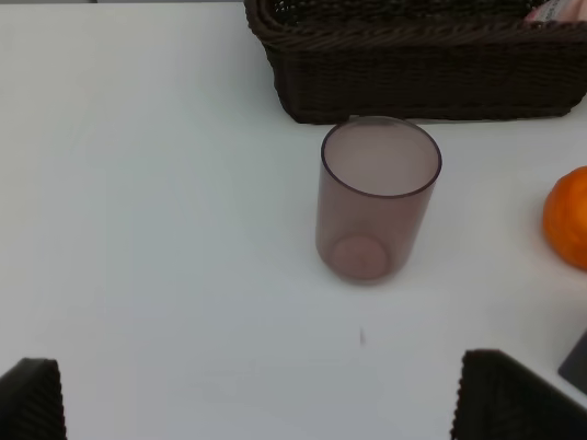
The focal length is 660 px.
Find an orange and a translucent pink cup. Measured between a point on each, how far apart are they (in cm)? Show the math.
Orange: pixel (566, 203), depth: about 43.4 cm
Translucent pink cup: pixel (381, 162), depth: about 40.8 cm
Offset in the image plane: about 12.7 cm
Depth offset = 43.4 - 40.8 = 2.6 cm
Straight-line distance = sqrt(offset in the image plane^2 + depth offset^2) = sqrt(12.7^2 + 2.6^2) = 13.0 cm
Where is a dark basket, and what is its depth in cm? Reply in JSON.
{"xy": [393, 31], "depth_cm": 45.7}
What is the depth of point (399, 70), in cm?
48.4
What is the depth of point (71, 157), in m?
0.514
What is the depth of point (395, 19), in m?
0.622
